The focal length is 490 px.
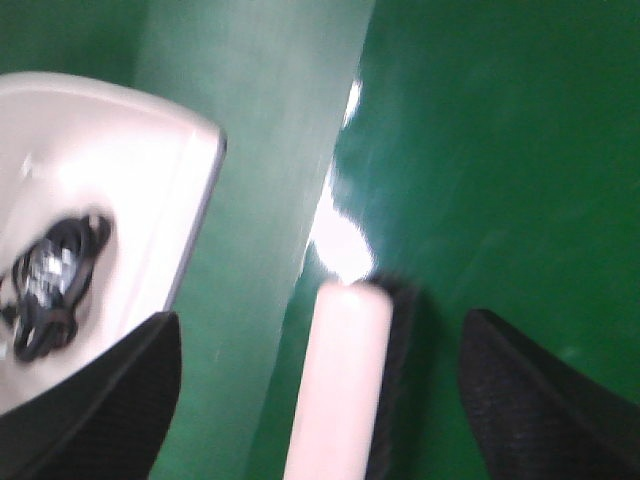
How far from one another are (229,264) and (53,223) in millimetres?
114

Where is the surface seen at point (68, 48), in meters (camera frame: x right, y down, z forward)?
(-0.177, -0.123, 0.350)

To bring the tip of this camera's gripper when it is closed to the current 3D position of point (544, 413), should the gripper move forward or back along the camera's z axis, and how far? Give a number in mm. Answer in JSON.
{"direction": "back", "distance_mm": 39}

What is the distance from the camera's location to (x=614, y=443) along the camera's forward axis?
0.221ft

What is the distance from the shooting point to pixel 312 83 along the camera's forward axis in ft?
0.949

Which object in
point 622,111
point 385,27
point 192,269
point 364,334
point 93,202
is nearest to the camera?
point 364,334

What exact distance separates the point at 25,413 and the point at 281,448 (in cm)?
23.7

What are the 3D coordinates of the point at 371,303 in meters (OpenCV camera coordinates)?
(0.022, 0.035, 0.213)

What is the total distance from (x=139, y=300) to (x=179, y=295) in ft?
0.090

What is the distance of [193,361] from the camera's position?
1.007ft

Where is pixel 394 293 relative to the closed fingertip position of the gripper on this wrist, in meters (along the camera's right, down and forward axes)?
(0.040, 0.008, 0.149)

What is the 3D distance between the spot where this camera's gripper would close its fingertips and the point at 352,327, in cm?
9.7

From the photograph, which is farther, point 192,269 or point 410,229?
point 192,269

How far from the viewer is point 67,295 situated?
311mm

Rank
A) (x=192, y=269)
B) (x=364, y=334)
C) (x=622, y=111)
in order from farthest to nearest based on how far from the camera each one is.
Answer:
(x=192, y=269) > (x=622, y=111) > (x=364, y=334)

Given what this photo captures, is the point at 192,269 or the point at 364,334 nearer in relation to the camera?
the point at 364,334

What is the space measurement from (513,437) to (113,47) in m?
0.340

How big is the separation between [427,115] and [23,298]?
0.270 m

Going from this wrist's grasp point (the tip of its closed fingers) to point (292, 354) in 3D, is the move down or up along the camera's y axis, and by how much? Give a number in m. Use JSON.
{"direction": "down", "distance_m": 0.046}

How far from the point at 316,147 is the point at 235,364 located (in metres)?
0.139

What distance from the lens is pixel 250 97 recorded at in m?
0.302

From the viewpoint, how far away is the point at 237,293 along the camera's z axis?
11.81 inches

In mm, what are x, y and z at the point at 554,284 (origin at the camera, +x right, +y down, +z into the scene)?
(115, 30, 244)

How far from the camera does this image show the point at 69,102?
1.083ft

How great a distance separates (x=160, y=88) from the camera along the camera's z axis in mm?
322

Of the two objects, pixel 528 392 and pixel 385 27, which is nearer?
pixel 528 392

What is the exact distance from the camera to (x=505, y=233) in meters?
0.253
